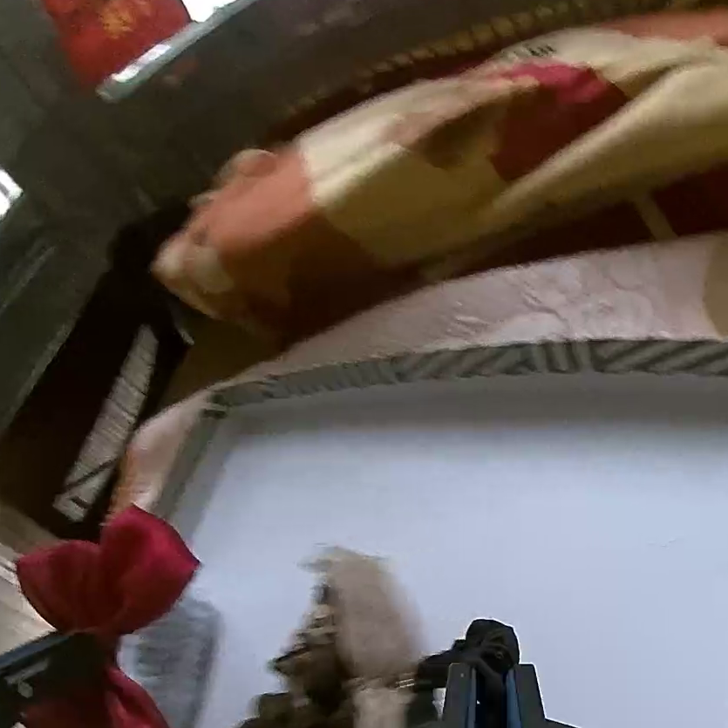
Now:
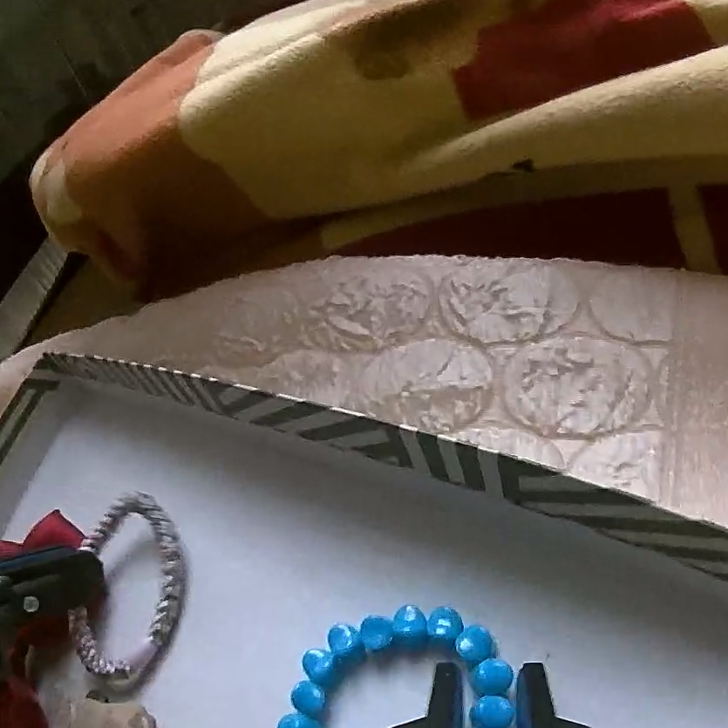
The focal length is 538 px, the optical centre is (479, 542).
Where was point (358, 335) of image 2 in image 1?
[475, 323]
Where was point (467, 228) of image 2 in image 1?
[521, 250]
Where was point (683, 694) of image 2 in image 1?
[723, 447]
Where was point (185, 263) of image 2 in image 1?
[324, 309]
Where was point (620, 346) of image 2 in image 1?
[630, 292]
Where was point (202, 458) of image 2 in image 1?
[383, 419]
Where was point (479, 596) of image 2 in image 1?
[592, 431]
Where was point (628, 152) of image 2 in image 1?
[603, 181]
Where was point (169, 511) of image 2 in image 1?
[365, 456]
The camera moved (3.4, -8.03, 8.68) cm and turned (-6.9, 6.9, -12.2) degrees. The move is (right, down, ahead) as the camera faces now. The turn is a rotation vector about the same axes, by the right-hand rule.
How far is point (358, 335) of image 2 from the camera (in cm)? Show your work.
Same point in image 1: (475, 323)
Lens distortion: too large to triangulate
Depth ≈ 16.3 cm
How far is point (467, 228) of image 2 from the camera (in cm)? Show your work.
Same point in image 1: (521, 250)
Lens distortion: too large to triangulate
Depth ≈ 16.7 cm
